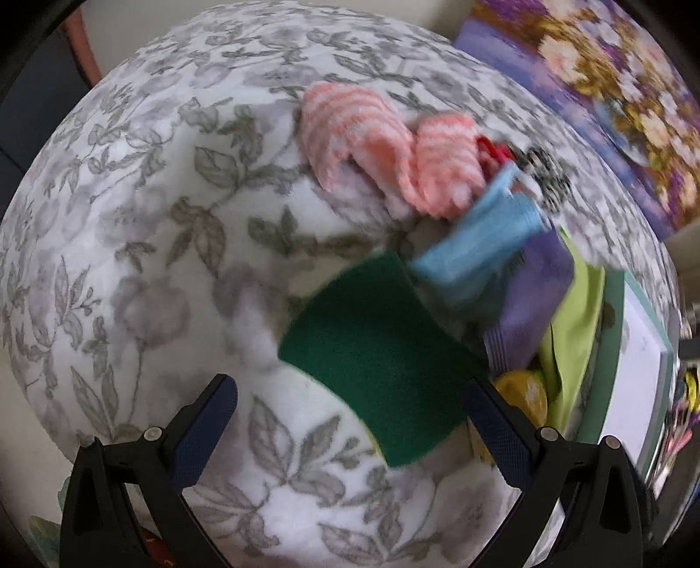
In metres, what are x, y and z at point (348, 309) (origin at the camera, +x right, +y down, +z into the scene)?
(0.000, 0.004, 0.117)

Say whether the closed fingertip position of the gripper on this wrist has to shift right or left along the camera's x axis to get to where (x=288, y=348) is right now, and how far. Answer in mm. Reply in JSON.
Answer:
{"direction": "left", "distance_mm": 26}

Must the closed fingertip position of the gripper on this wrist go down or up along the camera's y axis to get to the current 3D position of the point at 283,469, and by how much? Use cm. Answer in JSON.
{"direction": "down", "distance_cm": 6.1}

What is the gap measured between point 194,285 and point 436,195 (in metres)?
0.15

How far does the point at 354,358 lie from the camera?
11.4cm

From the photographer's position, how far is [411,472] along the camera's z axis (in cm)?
13.5

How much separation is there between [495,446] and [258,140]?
22.4 cm

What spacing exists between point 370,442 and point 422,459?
0.04 meters

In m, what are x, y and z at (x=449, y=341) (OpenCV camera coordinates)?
(0.048, 0.019, 0.120)

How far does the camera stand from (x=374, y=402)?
0.11m

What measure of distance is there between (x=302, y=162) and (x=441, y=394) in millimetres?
163

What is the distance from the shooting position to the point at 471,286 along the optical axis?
0.13m

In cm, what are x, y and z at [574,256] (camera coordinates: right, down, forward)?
(18.0, -3.5, 15.6)

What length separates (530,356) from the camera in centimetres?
12.7

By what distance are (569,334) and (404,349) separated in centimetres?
13.8

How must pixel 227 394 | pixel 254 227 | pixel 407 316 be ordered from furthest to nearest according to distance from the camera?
1. pixel 254 227
2. pixel 407 316
3. pixel 227 394

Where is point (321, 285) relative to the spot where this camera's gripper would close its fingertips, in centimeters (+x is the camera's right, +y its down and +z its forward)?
(-1.5, -4.3, 1.9)

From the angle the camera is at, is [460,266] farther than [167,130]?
No

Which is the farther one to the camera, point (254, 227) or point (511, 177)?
point (254, 227)

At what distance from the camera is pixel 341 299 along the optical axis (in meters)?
0.12

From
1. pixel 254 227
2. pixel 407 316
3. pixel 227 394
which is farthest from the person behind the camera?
pixel 254 227

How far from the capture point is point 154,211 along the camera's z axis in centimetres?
14.3

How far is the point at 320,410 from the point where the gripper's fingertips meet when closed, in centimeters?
3.0

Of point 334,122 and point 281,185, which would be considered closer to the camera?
point 334,122

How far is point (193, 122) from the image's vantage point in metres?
0.16

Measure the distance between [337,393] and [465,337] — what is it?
91 mm

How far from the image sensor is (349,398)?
0.11 m
